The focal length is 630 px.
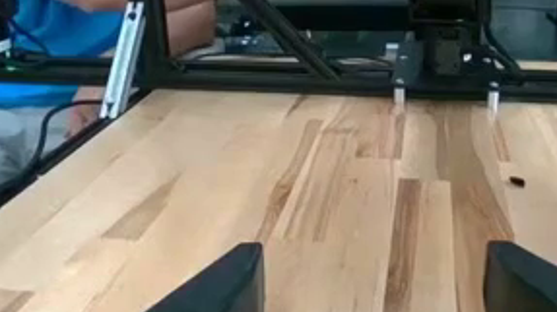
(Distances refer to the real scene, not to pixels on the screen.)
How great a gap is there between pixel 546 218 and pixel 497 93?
0.273 m

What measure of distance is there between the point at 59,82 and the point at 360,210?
1.644 ft

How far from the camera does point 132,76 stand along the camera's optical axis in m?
0.758

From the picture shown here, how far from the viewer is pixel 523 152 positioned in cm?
57.9

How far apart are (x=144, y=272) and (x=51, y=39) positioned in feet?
2.020

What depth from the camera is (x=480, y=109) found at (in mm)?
689

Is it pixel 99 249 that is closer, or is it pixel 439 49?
pixel 99 249

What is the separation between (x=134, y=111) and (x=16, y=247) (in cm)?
29.3

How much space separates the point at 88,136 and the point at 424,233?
377mm

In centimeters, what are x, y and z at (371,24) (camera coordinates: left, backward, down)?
(-15.6, -103.3, -21.9)

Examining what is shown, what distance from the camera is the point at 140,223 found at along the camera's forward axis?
0.488 m

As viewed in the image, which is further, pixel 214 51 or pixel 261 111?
pixel 214 51

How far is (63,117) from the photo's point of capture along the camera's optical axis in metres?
0.725

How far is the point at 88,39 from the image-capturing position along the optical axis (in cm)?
95.3

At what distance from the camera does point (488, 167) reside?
55.2 cm

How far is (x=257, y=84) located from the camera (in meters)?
0.779

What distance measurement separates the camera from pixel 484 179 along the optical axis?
53.1 centimetres

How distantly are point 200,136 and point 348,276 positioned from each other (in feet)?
0.960

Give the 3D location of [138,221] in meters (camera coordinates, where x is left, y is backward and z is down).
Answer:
(0.106, -0.491, 0.051)

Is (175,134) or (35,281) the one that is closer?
(35,281)

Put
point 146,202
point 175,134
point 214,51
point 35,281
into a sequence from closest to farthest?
point 35,281 < point 146,202 < point 175,134 < point 214,51

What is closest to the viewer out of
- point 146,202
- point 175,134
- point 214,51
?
point 146,202

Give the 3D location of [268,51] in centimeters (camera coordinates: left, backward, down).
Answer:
(1.2, -88.5, -14.7)
